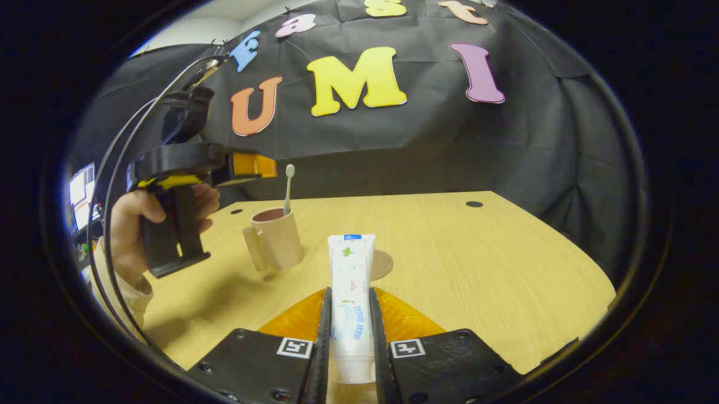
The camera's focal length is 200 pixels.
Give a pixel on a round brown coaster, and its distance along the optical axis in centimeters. (382, 264), 30.9 cm
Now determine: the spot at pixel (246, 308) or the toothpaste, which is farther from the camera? The spot at pixel (246, 308)
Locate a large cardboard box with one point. The camera can't see the large cardboard box from here.
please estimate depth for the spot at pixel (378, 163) About 66.0 cm
